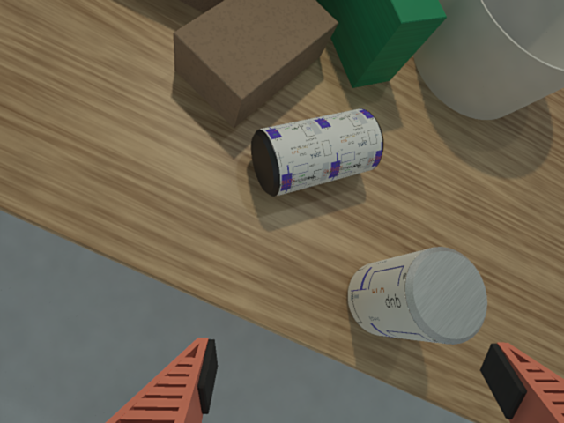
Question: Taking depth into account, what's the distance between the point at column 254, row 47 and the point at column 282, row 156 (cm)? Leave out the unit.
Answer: 12.0

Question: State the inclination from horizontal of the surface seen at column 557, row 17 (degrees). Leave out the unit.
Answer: 85

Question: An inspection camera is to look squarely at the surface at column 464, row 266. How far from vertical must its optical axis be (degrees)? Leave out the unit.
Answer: 1

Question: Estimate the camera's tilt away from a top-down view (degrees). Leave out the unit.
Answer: 21

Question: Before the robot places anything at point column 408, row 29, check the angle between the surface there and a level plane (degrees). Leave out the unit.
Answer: 90

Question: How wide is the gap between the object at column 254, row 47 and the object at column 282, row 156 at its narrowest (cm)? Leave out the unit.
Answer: 2.6

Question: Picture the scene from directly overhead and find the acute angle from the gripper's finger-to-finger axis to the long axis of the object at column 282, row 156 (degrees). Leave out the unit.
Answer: 21

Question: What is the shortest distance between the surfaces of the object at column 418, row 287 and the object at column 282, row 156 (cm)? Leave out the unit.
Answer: 9.2

